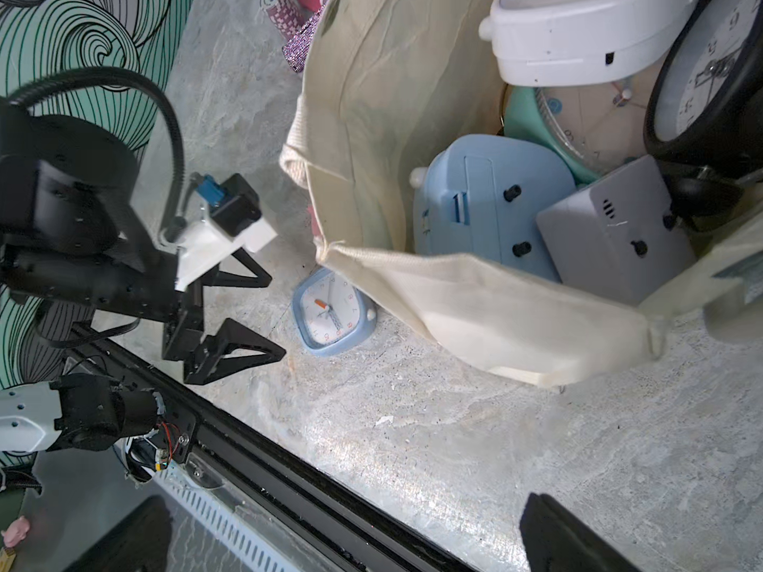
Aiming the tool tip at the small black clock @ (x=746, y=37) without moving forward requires 16.7 centimeters to the right and 11.7 centimeters up.
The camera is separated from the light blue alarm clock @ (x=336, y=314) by 42.0 centimeters.
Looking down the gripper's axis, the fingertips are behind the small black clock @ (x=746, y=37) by 11.8 centimeters.
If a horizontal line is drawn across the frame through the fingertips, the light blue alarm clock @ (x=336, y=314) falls above it.
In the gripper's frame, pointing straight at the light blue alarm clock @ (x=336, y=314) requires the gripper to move down.
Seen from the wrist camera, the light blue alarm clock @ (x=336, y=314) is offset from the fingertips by 0.7 centimeters to the left.
